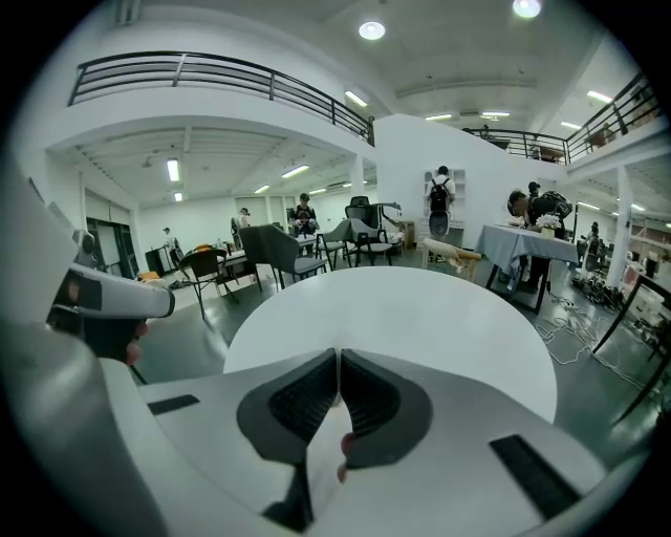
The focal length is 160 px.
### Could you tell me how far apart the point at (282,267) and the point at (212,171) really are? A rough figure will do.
That's roughly 4.5 m.

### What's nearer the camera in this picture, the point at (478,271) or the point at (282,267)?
Going with the point at (282,267).

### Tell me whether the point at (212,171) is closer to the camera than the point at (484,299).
No.

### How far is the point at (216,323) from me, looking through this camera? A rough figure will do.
I'd say 1.3 m.

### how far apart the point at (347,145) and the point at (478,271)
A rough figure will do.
About 3.8 m.

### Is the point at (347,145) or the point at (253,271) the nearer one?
Going with the point at (253,271).

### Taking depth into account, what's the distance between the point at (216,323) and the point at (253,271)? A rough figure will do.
Estimated: 1.2 m.

